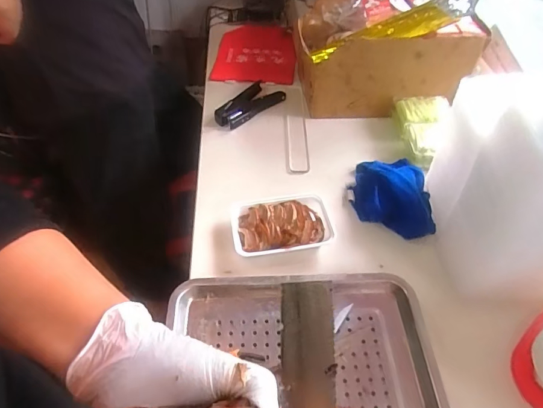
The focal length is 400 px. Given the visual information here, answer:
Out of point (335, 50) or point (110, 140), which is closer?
point (335, 50)

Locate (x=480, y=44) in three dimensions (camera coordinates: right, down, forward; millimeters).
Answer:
(394, -300, 750)

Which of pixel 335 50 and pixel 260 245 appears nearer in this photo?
pixel 260 245

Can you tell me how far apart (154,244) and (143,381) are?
1187 millimetres

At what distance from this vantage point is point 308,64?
79.8 cm

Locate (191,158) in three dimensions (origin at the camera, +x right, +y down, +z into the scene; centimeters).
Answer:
(-23.1, -13.2, 115.1)

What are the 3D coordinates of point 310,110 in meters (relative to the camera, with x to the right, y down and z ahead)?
(0.086, -0.205, 0.869)

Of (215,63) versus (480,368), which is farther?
(215,63)

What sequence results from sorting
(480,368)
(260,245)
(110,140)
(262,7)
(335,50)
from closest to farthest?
(480,368), (260,245), (335,50), (110,140), (262,7)

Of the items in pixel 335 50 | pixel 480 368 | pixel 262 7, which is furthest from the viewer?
pixel 262 7

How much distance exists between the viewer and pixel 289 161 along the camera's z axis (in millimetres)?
778

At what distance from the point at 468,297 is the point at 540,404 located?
0.151 meters

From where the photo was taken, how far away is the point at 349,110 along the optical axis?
872 millimetres

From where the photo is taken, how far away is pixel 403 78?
80.8 cm

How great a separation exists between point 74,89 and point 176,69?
855mm

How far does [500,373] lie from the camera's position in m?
0.529

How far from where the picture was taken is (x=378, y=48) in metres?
0.752

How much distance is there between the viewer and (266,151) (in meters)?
0.799

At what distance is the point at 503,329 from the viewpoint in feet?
1.832

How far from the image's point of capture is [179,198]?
133.9cm

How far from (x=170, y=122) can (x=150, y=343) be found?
2.815 feet

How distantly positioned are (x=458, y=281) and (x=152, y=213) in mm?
1013

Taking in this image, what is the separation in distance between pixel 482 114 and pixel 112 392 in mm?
508
